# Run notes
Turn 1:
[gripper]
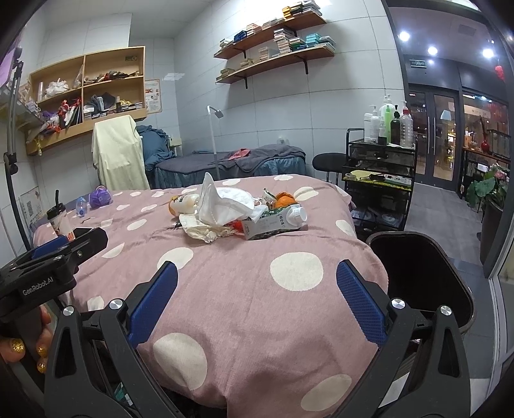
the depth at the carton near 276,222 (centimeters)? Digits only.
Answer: 36.7
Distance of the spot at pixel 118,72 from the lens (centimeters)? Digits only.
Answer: 126.1
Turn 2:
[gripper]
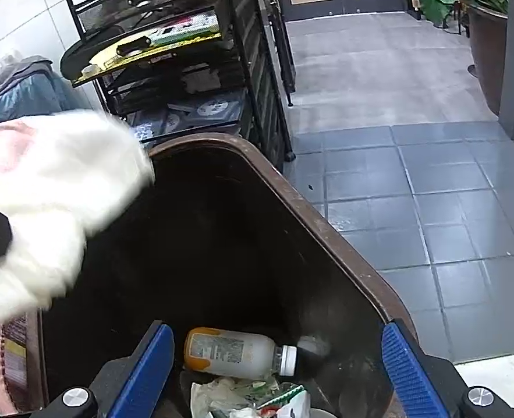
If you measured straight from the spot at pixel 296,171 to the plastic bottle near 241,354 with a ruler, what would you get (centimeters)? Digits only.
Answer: 103.1
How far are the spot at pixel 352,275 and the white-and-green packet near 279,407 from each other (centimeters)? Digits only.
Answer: 24.1
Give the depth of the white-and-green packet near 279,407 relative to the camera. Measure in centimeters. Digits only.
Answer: 34.5
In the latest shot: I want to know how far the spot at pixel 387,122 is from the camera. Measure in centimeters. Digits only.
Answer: 171.7
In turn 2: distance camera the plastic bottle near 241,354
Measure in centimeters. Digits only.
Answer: 41.5
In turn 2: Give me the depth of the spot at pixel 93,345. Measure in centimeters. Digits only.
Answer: 28.1
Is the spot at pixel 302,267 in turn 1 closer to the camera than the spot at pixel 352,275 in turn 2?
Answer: no
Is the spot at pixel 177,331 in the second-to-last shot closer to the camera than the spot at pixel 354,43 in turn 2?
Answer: yes
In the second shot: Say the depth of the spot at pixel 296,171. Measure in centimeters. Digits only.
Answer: 137.8
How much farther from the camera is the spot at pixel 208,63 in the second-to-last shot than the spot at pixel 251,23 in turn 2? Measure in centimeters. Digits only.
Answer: 113.0
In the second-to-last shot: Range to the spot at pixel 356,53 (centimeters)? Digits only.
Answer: 92.3
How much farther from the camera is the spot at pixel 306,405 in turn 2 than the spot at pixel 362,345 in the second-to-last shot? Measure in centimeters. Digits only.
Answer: 15.5
